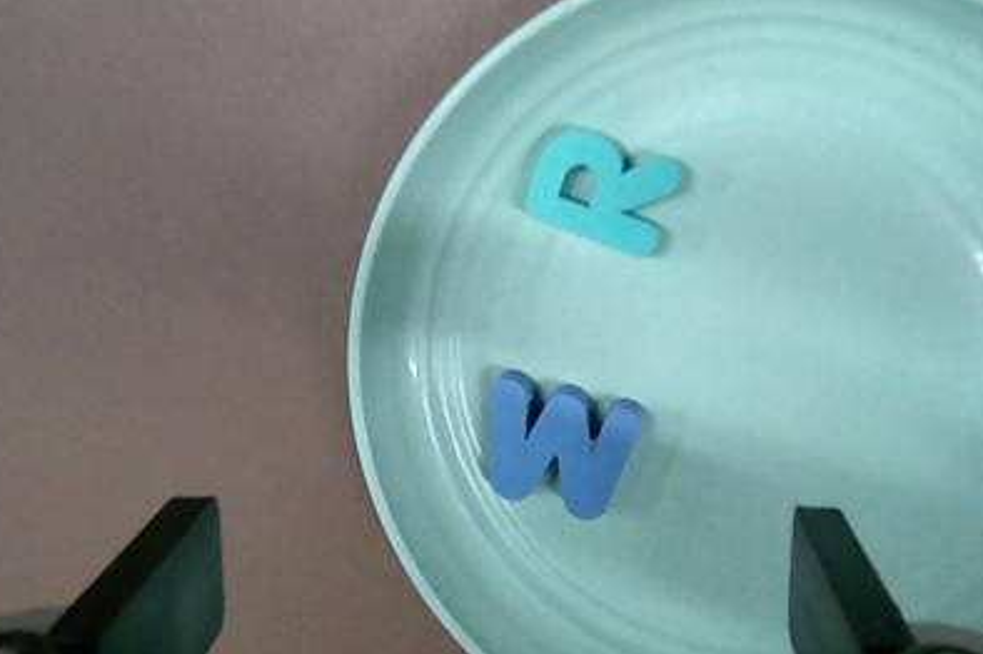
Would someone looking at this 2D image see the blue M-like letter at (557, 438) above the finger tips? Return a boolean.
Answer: True
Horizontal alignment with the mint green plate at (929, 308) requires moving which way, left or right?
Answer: Right
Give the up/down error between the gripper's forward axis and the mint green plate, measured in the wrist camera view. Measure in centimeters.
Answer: Up: 2.7 centimetres
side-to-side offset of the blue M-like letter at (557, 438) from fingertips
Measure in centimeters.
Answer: Right: 0.7 centimetres
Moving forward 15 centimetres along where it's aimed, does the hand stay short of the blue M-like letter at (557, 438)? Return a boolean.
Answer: False
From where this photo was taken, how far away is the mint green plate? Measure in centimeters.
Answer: 23.4 centimetres
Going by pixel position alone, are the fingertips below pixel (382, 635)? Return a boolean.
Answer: False
